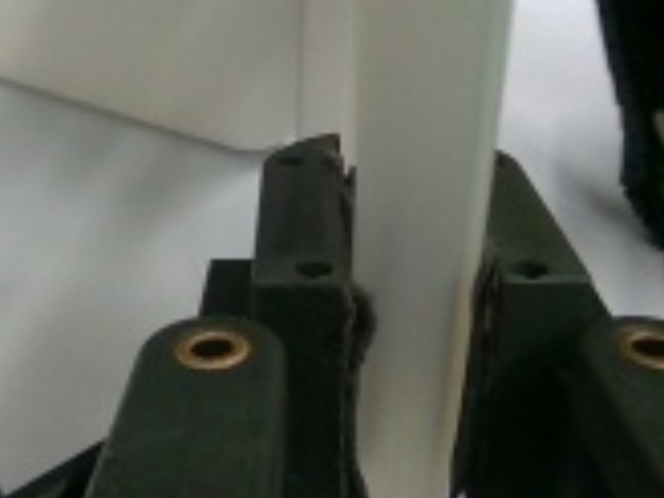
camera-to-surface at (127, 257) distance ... 0.262 m
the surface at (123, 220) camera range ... 0.272 m
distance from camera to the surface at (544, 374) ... 0.081 m
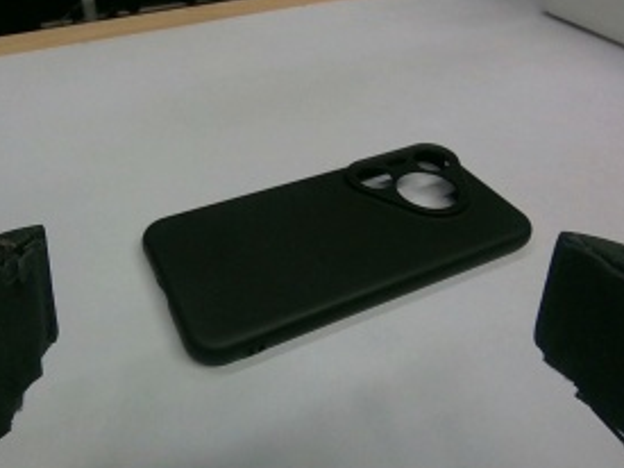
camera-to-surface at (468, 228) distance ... 0.226 m
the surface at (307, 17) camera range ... 0.427 m
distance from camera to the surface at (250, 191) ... 0.245 m
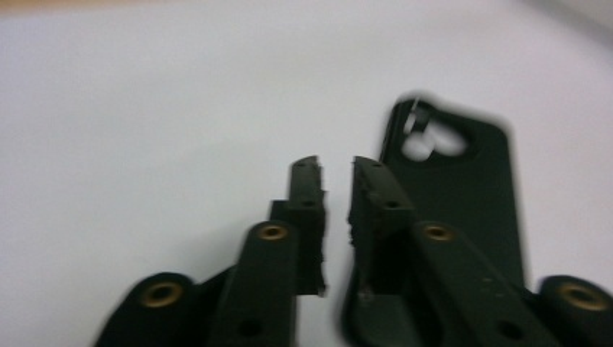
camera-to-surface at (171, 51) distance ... 0.238 m
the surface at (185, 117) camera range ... 0.196 m
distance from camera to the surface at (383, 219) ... 0.078 m
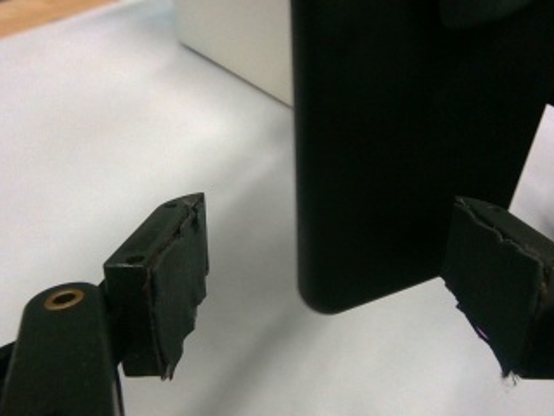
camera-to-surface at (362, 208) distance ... 0.102 m
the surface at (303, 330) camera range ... 0.212 m
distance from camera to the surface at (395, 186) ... 0.103 m
